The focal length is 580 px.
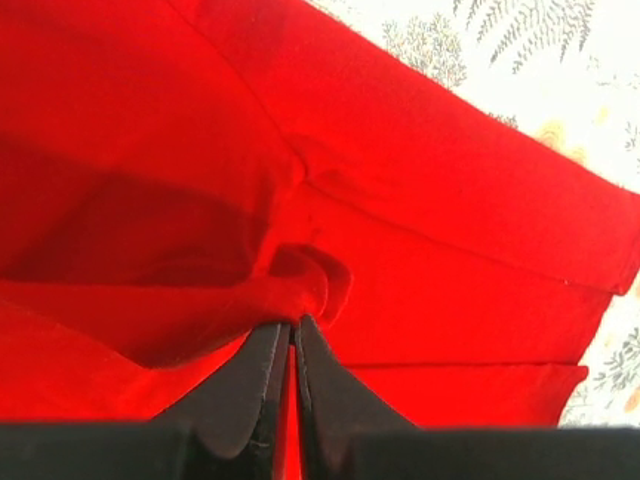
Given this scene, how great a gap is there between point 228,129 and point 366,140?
3.04 inches

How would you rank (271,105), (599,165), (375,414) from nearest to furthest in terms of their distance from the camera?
(375,414)
(271,105)
(599,165)

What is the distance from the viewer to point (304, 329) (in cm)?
12.6

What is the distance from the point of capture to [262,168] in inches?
10.32

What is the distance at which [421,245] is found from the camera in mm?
353

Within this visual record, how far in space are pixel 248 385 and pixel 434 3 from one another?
0.849ft

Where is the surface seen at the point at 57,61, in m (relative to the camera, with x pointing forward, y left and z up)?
(0.201, 0.093, 0.063)

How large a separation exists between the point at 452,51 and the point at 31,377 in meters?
0.259

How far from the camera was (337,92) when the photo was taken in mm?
273

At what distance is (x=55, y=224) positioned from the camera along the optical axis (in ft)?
0.727

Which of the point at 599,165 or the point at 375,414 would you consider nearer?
the point at 375,414

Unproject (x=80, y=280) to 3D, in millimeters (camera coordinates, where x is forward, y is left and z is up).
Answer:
(233, 98, -17)

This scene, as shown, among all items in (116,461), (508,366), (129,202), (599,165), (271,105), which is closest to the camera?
(116,461)

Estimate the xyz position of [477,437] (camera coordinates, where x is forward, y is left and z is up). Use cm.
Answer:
(3.3, -0.9, -1.1)

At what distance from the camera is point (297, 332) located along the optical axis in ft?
0.414

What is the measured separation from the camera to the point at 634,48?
1.356 ft

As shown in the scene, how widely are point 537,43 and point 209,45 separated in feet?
0.703

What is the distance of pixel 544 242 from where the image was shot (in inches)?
16.80

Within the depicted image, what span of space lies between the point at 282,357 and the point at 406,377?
0.303 metres

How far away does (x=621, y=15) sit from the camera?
391mm

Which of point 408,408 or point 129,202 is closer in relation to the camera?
point 129,202
